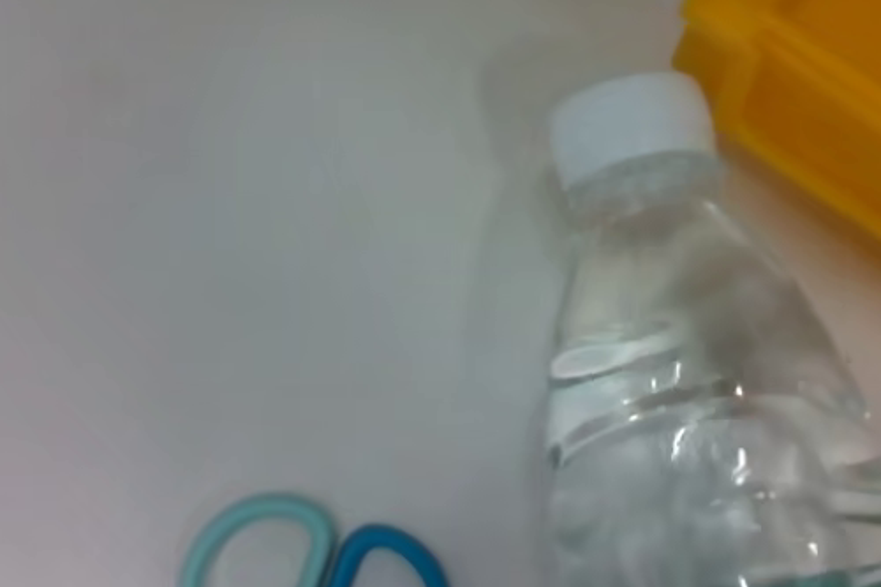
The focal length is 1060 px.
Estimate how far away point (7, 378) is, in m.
0.220
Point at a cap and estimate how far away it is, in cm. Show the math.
Pixel: (631, 117)
Opposite edges: (552, 142), (707, 107)
Apparent span = √((707 - 552)² + (142 - 107)²) = 159 px
Physical span ≈ 3.0 cm
Distance = focal length · physical span / apparent span = 1060 · 3.0 / 159 = 20.0 cm
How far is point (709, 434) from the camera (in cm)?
17.6
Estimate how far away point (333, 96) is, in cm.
24.2
